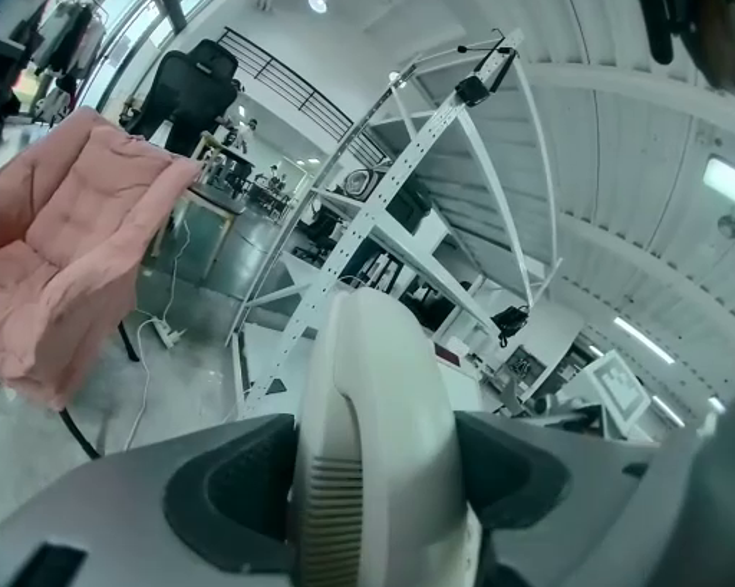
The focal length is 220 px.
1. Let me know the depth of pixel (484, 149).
It's about 24.1 inches away.
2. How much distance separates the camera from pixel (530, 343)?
It's 161.0 inches away.
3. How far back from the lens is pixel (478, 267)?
I'd estimate 79.0 inches.
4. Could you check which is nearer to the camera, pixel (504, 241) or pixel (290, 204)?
I'd say pixel (504, 241).
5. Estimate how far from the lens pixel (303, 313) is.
It's roughly 24.0 inches from the lens.
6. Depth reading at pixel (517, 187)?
46.0 inches.
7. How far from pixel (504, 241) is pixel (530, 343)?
The distance is about 172.0 inches.
